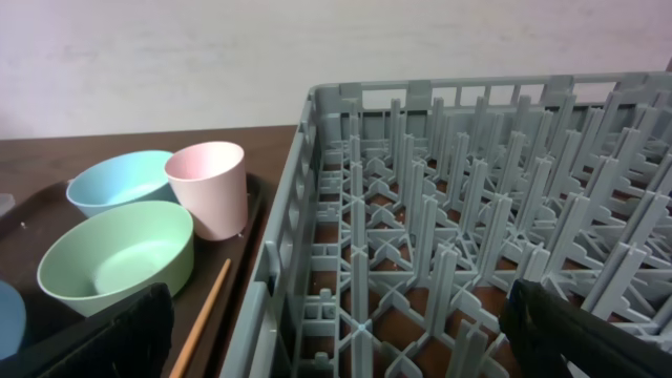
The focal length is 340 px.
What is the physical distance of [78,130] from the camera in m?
0.62

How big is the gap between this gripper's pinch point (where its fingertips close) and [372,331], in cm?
17.6

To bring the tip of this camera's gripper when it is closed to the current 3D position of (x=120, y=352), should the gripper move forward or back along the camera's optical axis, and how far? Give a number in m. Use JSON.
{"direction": "back", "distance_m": 0.021}

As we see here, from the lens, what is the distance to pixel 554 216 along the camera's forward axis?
33.4cm

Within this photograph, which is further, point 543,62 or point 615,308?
point 543,62

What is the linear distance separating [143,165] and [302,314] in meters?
0.30

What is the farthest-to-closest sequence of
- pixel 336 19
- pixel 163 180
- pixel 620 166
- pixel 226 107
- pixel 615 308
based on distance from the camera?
pixel 226 107
pixel 336 19
pixel 163 180
pixel 620 166
pixel 615 308

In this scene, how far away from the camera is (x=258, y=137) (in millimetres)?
578

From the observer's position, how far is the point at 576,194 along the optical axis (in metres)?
0.24

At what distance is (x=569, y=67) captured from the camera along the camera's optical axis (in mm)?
554

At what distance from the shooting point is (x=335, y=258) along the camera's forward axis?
30.5cm

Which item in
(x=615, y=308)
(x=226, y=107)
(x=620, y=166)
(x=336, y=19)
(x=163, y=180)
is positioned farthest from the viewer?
(x=226, y=107)

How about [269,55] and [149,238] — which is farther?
[269,55]

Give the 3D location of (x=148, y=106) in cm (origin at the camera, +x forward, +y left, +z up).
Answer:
(59.7, 32.5, 14.3)

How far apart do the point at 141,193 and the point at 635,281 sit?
1.684ft

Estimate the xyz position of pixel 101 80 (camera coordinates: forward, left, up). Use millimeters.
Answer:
(572, 393, 182)

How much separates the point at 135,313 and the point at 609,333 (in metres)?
0.10

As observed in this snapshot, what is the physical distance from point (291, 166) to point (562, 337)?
23.1cm

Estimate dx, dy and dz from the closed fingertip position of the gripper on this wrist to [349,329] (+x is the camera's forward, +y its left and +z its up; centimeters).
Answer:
(15.9, -1.2, -7.1)

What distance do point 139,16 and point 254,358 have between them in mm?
565

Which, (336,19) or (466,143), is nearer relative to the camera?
(466,143)

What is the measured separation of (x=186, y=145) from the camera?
0.57 m

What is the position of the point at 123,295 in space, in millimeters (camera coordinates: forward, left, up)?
(245, 152, -78)

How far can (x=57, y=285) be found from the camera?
0.877 feet

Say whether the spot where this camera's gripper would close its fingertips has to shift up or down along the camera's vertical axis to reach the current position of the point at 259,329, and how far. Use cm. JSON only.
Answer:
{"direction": "down", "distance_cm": 3.3}

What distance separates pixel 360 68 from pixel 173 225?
38.2 centimetres

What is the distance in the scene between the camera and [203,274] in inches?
12.45
